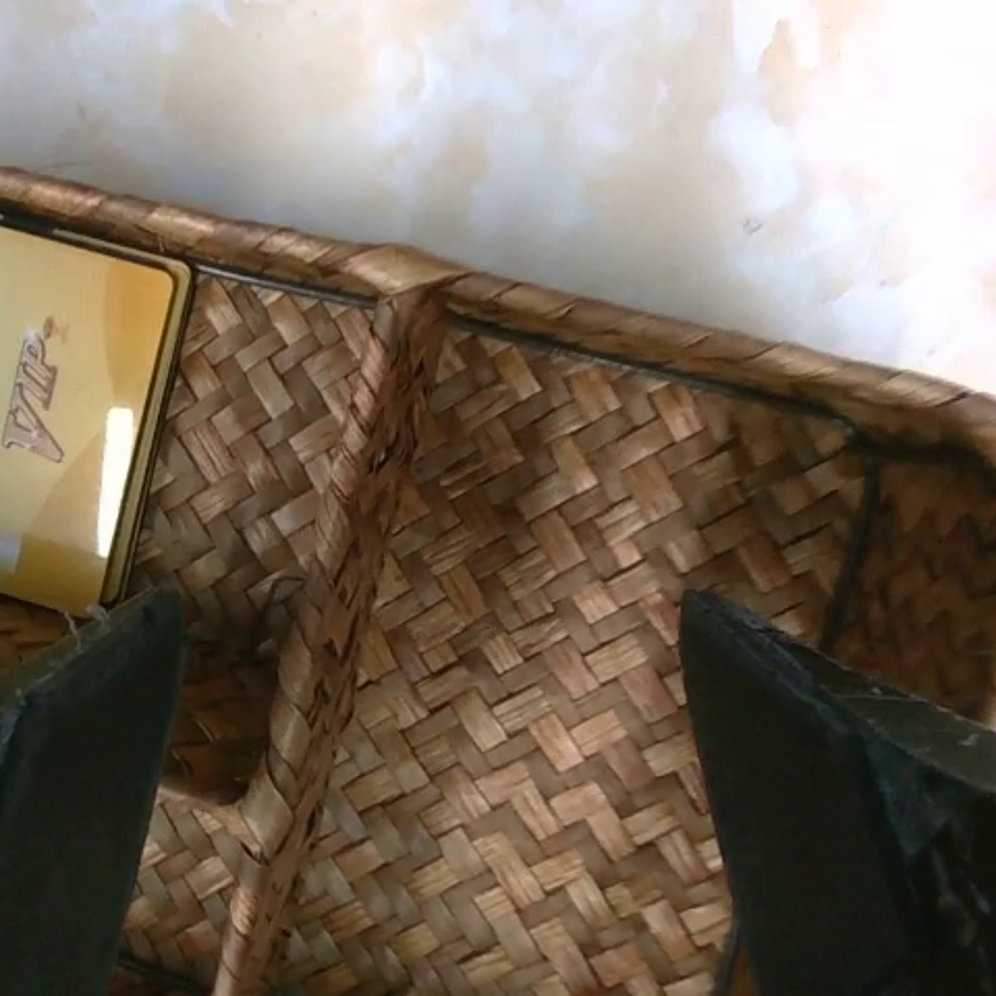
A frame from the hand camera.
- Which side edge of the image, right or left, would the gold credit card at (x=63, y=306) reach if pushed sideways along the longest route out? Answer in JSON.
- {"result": "right"}
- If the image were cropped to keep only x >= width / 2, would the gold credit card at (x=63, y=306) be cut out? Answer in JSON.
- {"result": "yes"}
